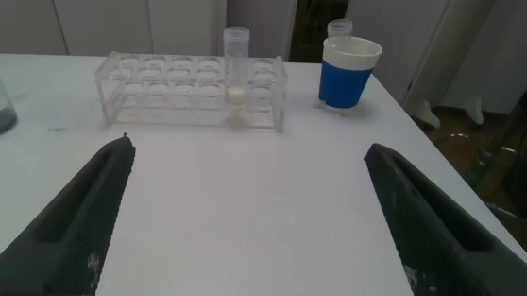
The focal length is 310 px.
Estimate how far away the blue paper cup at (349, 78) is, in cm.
42.5
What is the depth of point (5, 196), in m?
0.312
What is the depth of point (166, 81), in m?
0.391
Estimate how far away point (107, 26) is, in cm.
132.2
